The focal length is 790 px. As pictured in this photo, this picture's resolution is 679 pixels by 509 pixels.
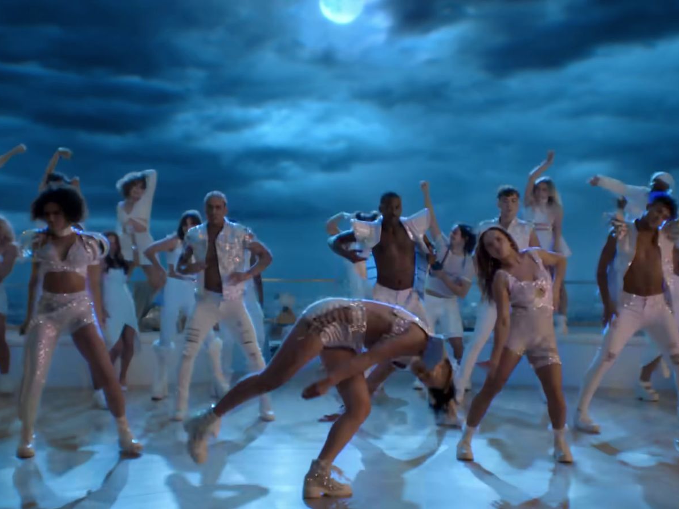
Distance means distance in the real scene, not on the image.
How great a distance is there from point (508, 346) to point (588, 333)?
3.70 metres

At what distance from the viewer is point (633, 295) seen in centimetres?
548

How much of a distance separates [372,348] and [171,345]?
11.7 ft

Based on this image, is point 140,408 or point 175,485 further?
point 140,408

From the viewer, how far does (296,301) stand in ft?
26.5

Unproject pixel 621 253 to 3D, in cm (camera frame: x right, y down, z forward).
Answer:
(194, -1, 554)

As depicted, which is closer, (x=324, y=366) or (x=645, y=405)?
(x=324, y=366)

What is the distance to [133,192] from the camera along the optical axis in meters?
6.86

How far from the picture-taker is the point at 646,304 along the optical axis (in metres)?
5.45

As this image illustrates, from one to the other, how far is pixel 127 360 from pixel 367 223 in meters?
2.58

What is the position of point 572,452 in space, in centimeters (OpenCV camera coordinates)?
(144, 122, 496)

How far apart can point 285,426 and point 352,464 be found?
4.02ft

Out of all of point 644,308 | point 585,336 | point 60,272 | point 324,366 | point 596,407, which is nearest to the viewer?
point 324,366

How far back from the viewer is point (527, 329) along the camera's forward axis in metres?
4.63

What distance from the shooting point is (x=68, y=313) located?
460 centimetres

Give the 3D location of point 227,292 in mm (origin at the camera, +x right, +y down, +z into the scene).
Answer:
(-805, 270, 5633)

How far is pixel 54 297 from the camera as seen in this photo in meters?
4.59

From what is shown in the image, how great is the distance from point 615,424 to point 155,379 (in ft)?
12.4

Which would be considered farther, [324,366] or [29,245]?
[29,245]

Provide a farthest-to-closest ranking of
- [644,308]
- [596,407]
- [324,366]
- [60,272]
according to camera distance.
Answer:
[596,407]
[644,308]
[60,272]
[324,366]

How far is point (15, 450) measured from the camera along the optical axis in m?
4.89

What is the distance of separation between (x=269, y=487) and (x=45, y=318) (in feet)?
5.54

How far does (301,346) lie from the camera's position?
365cm
